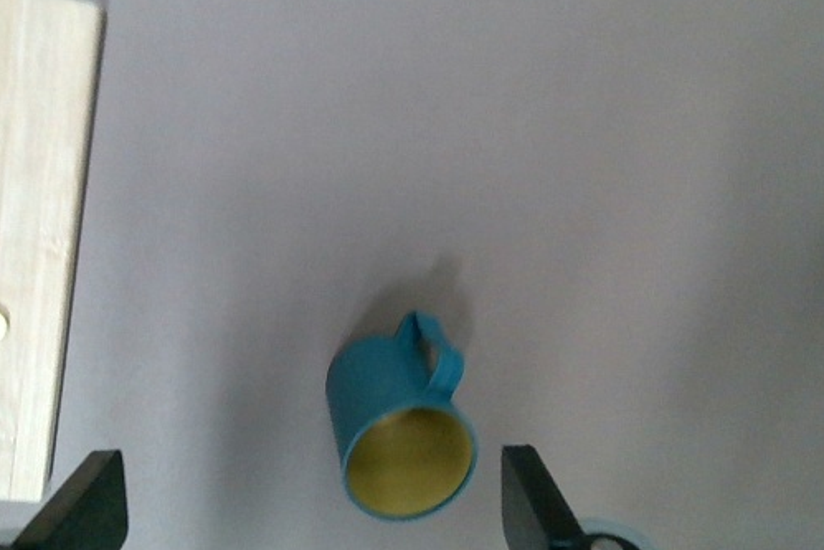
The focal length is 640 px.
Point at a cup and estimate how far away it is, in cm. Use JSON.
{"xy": [403, 471], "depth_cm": 40.4}
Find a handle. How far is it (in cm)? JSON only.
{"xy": [421, 327], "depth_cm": 39.4}
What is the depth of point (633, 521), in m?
0.53
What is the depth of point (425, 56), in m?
0.40
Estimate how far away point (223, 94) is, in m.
0.38
